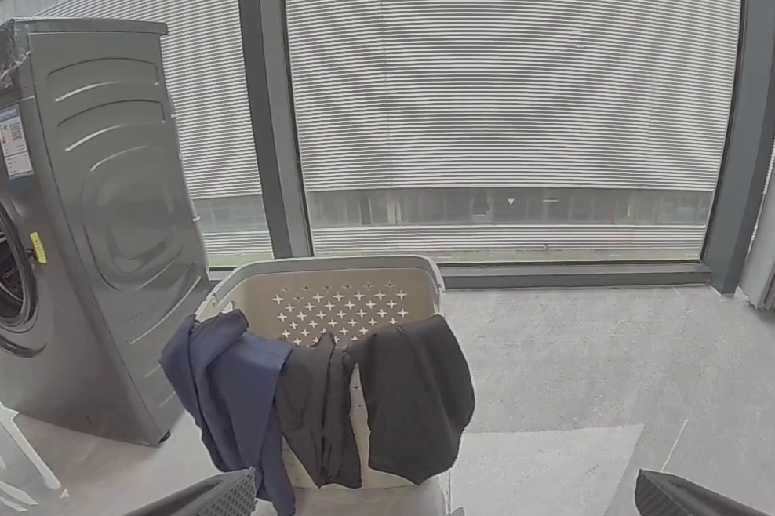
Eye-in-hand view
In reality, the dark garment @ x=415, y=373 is 15.0 cm wide.
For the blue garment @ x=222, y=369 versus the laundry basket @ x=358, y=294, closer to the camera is the blue garment.
